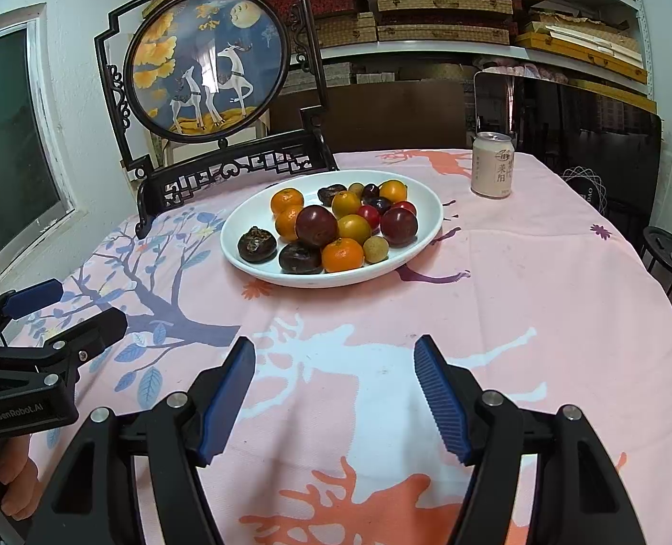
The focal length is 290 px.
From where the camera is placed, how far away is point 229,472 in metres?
0.144

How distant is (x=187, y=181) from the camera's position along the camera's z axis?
491 mm

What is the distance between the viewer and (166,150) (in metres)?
1.252

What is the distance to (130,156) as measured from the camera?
43.2cm

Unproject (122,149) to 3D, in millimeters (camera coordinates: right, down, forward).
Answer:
(-405, -231, 412)

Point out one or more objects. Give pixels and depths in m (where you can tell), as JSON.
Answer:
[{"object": "white plate", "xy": [429, 226]}, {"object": "black carved stand", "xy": [207, 64], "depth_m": 0.378}, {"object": "drink can", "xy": [493, 172], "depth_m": 0.356}]

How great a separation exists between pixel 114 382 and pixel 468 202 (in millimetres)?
470

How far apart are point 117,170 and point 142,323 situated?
51.78 inches

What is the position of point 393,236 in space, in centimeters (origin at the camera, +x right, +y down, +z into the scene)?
(5.7, -3.6, 28.8)

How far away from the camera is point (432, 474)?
5.13 inches

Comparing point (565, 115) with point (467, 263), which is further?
point (565, 115)

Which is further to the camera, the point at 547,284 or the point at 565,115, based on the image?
the point at 565,115

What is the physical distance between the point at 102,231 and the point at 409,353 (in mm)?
1459

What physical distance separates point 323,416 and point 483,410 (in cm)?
12.6

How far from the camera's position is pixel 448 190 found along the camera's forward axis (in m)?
0.414

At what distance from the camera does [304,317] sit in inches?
9.76

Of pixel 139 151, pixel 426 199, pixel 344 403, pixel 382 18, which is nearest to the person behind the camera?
pixel 344 403

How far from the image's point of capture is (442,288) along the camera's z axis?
0.250 m
